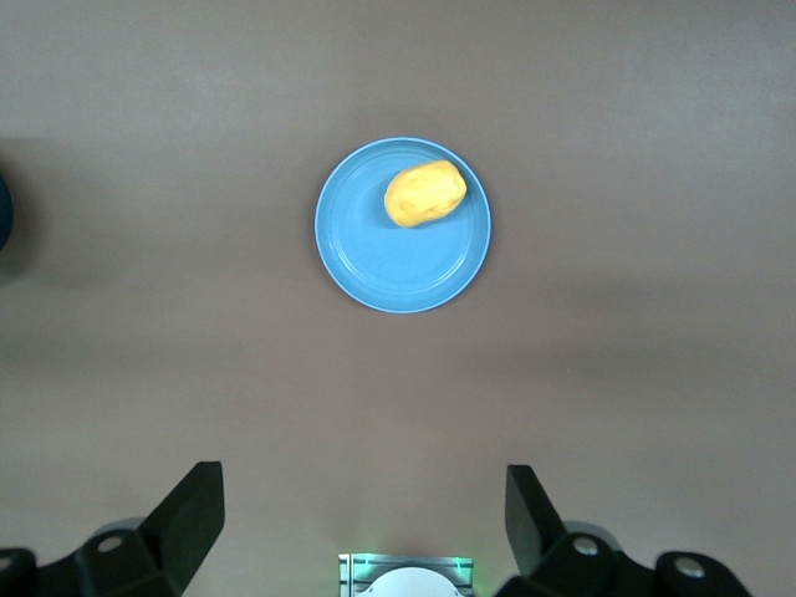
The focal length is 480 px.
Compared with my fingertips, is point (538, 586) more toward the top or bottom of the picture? Bottom
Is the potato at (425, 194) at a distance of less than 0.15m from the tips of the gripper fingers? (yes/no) No
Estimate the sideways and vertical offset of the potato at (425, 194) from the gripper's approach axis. 0.040m to the right, 0.130m up
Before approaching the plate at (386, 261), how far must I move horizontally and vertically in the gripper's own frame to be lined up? 0.003m to the left, 0.058m up
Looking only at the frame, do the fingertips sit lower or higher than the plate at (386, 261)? Lower
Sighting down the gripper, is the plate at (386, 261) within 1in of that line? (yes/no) No
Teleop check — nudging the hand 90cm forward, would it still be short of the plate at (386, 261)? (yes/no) No
